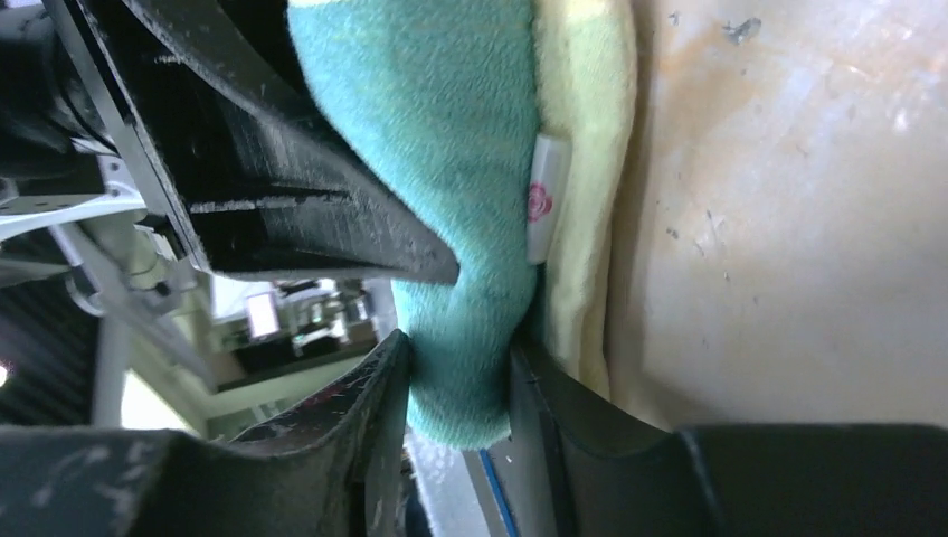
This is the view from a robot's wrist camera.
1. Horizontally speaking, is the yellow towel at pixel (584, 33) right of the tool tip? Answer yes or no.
yes
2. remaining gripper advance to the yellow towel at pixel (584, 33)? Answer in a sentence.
Depth-wise, along the approach, the yellow towel at pixel (584, 33) lies in front of the fingers by 0.012m.
